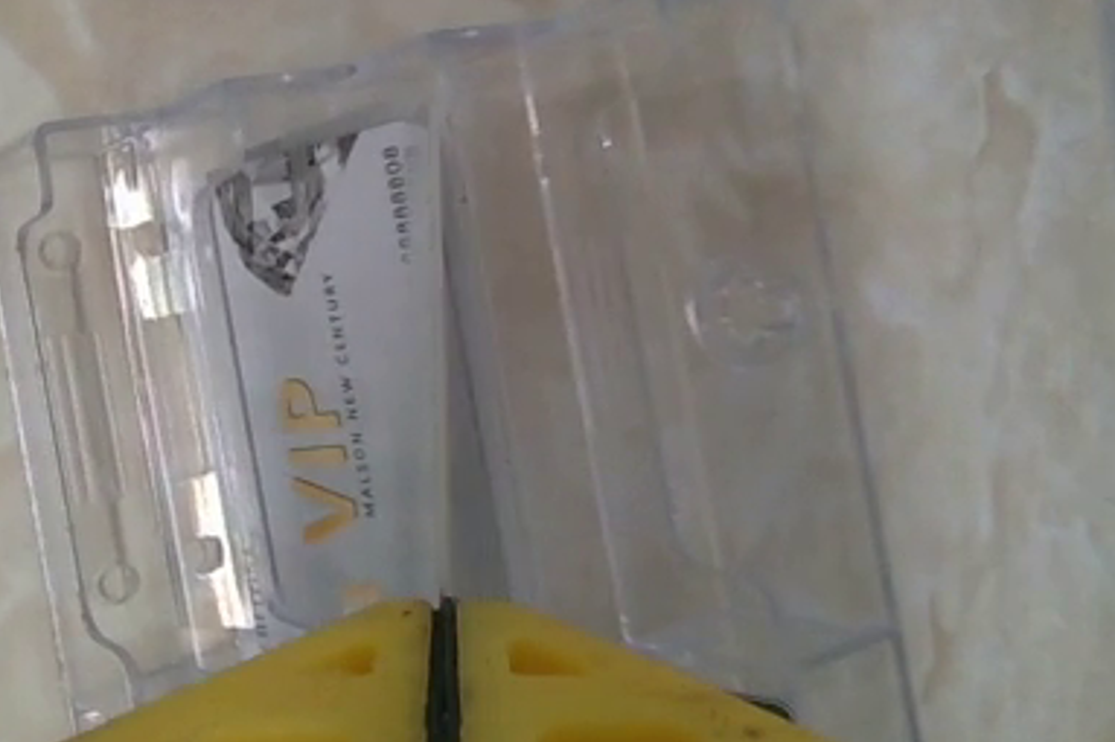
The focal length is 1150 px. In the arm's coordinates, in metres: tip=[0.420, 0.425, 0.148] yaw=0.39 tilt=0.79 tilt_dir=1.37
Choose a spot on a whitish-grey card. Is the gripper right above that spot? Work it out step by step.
Whitish-grey card: at (339, 365)
Where the gripper would land: (80, 538)
Gap right in the picture ~ 0.025 m
Gap up in the picture ~ 0.029 m
Picture right, in the arm's axes = (cos(yaw), sin(yaw)) = (cos(0.39), sin(0.39)) = (0.925, 0.380)
Picture up, in the arm's axes = (-sin(yaw), cos(yaw)) = (-0.380, 0.925)
Move = gap right * picture right + gap up * picture up = 0.025 * (0.925, 0.380) + 0.029 * (-0.380, 0.925) = (0.012, 0.036) m
Target = tip + move = (0.420, 0.425) + (0.012, 0.036) = (0.432, 0.461) m
Distance to move = sqrt(0.012**2 + 0.036**2) = 0.038 m
Lined up (within 0.02 m)? 0.038 >= 0.02, so no
